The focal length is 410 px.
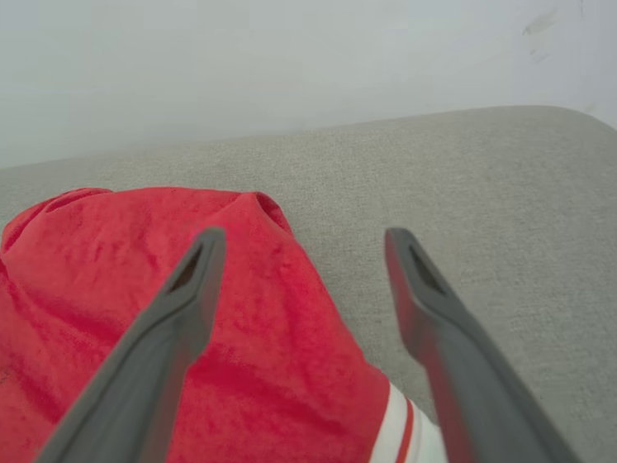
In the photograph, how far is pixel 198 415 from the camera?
20.5 centimetres

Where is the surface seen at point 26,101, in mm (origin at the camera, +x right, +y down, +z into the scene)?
(-430, -199, 588)

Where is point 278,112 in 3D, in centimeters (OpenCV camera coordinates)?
(-4.6, -18.5, 61.2)

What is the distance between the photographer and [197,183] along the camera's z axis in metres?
0.370

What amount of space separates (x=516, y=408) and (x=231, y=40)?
0.576 meters

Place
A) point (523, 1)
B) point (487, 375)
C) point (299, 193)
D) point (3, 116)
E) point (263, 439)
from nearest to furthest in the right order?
point (487, 375)
point (263, 439)
point (299, 193)
point (523, 1)
point (3, 116)

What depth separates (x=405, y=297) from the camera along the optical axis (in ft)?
0.287

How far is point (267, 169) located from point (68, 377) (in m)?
0.231

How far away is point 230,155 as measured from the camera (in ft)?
1.347

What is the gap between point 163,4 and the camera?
507mm

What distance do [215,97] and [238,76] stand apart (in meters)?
0.048

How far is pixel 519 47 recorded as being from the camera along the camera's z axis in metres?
0.558

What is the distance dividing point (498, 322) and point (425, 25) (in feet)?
1.480

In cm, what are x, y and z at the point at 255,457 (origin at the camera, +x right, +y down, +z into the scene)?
(-2.5, 10.5, 18.9)

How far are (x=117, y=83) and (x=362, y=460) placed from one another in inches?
23.32

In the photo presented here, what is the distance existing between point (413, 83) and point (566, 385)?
48.4 centimetres

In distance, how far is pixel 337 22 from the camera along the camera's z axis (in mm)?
531

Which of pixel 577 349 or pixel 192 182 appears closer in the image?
pixel 577 349

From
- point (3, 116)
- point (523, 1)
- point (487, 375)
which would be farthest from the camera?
point (3, 116)

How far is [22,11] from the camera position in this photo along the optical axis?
506 millimetres

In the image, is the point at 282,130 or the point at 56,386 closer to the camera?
the point at 56,386

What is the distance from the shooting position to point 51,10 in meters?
0.505

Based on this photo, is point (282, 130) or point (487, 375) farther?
point (282, 130)
